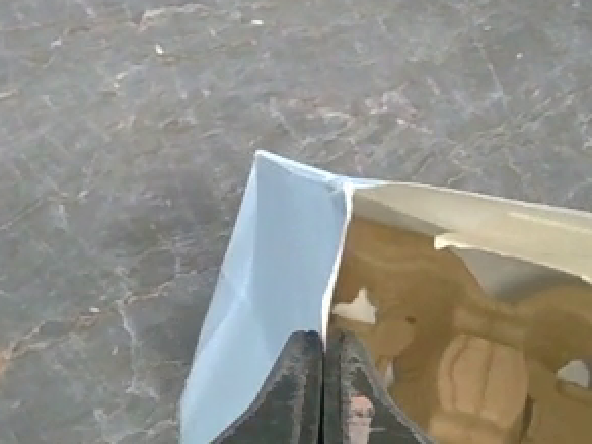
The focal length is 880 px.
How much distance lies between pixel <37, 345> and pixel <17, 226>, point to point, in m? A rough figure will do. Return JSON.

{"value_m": 0.06}

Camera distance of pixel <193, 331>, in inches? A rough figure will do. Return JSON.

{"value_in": 17}

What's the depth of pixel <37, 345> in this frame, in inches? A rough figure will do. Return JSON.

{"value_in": 16}

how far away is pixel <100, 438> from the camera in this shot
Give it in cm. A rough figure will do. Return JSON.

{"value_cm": 39}

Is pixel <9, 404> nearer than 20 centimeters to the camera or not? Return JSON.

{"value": false}

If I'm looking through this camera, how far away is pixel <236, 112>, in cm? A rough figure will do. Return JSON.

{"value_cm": 48}

